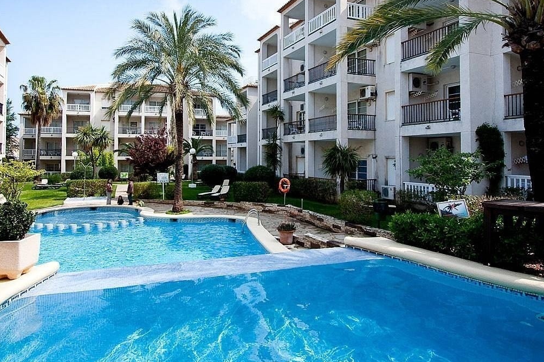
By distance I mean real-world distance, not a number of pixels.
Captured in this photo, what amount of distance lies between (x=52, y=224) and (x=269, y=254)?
11907 millimetres

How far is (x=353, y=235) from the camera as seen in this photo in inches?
509

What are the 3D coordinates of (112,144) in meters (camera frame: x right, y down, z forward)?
(-18.47, -4.27, 42.88)

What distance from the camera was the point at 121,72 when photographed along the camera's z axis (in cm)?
1738

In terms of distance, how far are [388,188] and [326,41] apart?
9.90 m

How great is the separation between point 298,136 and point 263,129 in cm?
573

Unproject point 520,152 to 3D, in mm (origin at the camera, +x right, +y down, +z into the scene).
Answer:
(10193, -1226, 16382)

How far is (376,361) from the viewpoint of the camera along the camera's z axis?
5924 millimetres

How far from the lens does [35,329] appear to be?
6097 millimetres

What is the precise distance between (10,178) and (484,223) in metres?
23.4

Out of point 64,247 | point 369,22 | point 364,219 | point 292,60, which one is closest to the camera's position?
point 369,22

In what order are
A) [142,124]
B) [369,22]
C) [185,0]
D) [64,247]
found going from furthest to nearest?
[142,124], [185,0], [64,247], [369,22]

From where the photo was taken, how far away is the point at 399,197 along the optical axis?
1789 centimetres

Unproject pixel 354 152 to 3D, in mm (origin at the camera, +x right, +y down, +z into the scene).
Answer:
(4333, -1551, 20448)

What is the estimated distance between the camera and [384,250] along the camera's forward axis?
10.5m

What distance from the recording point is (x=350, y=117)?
71.8ft

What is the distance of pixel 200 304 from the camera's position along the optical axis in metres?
7.52

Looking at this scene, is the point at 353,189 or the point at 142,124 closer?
the point at 353,189

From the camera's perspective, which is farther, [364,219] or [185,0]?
[185,0]

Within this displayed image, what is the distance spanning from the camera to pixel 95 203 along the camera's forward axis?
22238mm

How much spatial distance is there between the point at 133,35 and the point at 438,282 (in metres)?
16.2

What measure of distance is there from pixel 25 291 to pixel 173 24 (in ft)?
45.7

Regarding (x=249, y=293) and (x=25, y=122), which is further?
(x=25, y=122)
